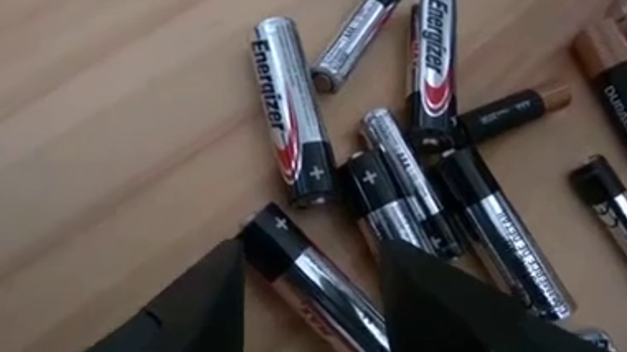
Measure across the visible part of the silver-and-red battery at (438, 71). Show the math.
True size ≈ 1.2 cm
Opposite edges: (410, 71), (454, 71)
Size in pixels = 454 - 410 = 44 px
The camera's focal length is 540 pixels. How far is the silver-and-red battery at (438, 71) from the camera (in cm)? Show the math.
Depth = focal length · true size / size in pixels = 540 · 1.2 / 44 = 14.7 cm
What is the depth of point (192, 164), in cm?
13.3
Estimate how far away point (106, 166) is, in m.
0.128
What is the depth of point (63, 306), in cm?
11.5
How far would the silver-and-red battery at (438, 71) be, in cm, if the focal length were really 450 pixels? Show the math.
Depth = focal length · true size / size in pixels = 450 · 1.2 / 44 = 12.3 cm
